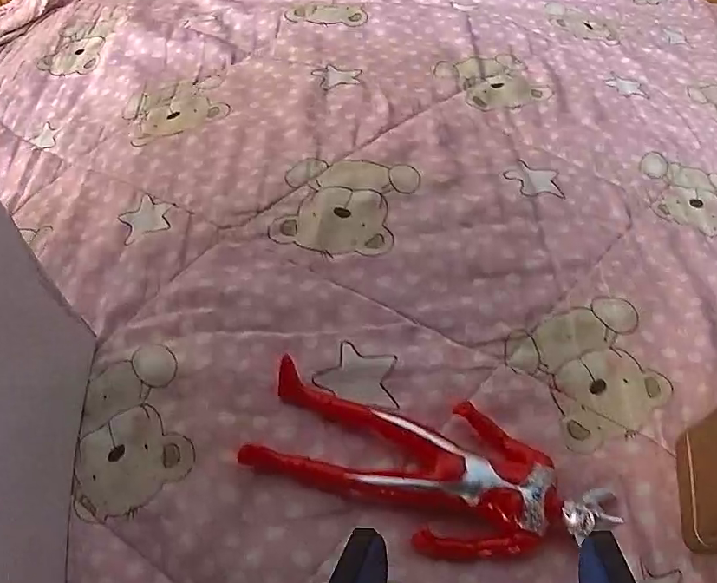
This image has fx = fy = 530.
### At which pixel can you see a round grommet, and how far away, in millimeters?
No round grommet in this image

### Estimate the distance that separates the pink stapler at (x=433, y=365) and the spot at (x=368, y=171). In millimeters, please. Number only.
No pink stapler in view

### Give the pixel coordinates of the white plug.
Not found

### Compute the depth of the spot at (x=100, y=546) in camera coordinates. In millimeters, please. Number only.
150

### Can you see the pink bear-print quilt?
Yep

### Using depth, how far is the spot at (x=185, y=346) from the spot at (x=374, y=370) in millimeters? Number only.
72

